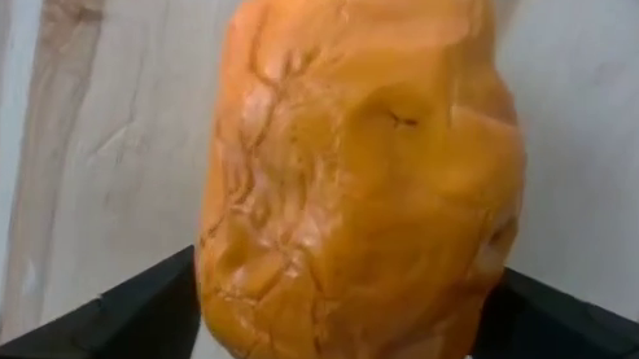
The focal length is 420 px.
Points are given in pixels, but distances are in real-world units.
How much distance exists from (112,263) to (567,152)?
130mm

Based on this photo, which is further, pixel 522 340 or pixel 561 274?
pixel 561 274

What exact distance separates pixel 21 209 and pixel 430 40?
11.4 centimetres

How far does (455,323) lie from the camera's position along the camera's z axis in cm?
7.3

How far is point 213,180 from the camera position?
74mm

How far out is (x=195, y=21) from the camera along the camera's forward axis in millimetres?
107

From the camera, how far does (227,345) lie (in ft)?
0.241

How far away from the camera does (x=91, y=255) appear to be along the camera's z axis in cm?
11.4

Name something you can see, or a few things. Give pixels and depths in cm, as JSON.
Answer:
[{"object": "orange fruit", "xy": [359, 195], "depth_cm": 6.2}]

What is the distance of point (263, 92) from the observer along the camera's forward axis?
0.067 meters

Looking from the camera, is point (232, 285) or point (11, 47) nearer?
point (232, 285)

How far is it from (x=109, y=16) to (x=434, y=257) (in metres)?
0.098

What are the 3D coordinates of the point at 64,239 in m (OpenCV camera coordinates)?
(-0.073, 0.017, 0.113)

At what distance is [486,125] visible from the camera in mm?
66

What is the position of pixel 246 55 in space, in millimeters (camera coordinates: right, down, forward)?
(-12, -20, 69)

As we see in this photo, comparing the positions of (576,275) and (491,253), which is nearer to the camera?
(491,253)

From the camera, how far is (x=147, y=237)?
114mm

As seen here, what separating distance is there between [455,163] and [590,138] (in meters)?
0.075
